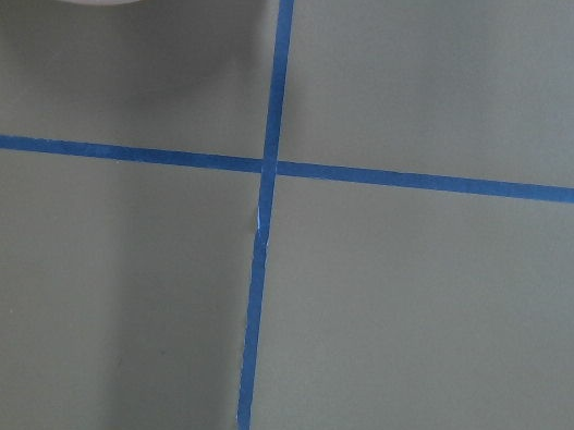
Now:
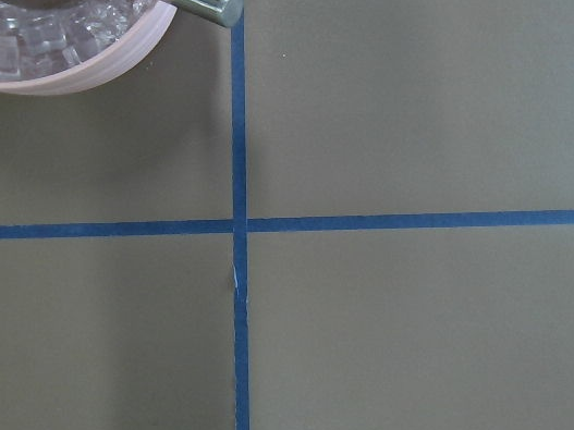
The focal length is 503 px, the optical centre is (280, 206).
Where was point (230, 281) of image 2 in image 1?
[252, 222]
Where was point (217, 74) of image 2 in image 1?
[264, 3]
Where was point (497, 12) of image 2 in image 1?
out of view
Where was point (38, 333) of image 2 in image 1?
[56, 249]
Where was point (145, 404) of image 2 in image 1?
[155, 331]
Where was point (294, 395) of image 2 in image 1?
[303, 342]
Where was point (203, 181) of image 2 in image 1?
[236, 116]
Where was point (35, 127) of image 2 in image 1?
[69, 39]
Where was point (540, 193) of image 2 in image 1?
out of view
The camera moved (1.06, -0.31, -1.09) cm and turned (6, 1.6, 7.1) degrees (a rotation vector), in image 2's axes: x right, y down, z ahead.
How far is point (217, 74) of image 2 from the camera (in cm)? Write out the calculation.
Match in image 1: (264, 3)
Lens distortion: small
Corrected for the turn = (264, 3) rotated by (-6, -1.6, -7.1) degrees = (230, 66)
Parallax in x = 230 - 217 = 13 px
Pixels from centre = 230 - 280 = -50 px
Depth = (focal length × move right - pixels from centre × move ahead) / parallax = (503 × 1.06 - (-50) × (-1.09)) / 13 = (533.18 - 54.5) / 13 = 478.68 / 13 = 36.8 cm
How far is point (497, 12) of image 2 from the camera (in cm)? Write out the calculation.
Match in image 1: out of view, so can't triangulate
Depth ≈ 36.8 cm
